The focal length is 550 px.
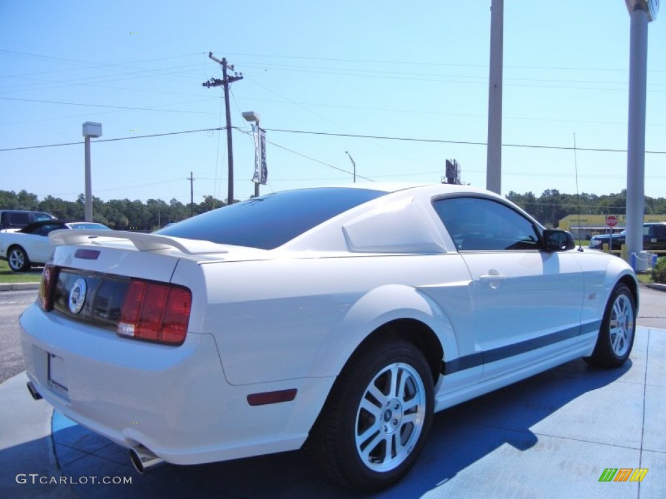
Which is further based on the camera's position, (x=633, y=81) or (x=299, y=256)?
(x=633, y=81)

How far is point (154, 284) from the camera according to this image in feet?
7.57

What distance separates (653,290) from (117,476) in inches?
564

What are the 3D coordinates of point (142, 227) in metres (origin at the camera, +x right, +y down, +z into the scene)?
(-16.47, -1.94, 47.53)

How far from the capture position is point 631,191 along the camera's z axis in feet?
68.2

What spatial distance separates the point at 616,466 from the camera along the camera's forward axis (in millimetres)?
3037

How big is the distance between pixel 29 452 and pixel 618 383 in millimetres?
4340

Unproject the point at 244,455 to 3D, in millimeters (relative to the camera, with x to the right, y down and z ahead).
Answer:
(-372, 863, 2303)

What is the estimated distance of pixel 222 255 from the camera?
238 cm

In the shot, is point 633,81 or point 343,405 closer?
point 343,405

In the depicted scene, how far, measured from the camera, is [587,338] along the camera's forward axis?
14.6ft

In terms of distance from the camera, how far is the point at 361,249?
9.33ft

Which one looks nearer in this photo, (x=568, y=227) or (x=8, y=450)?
(x=8, y=450)

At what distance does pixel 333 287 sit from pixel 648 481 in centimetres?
198

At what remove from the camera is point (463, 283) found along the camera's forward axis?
10.4 feet

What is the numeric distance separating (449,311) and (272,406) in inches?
47.5

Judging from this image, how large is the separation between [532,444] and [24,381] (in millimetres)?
3911

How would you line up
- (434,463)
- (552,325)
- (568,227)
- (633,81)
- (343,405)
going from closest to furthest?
(343,405) → (434,463) → (552,325) → (633,81) → (568,227)

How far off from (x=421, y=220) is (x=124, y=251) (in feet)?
5.42

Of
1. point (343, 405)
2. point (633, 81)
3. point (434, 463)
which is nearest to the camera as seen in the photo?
point (343, 405)

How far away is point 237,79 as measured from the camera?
2969cm

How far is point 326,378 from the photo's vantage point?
2.43 m

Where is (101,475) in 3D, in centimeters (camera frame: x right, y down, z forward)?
(-125, 123, 297)
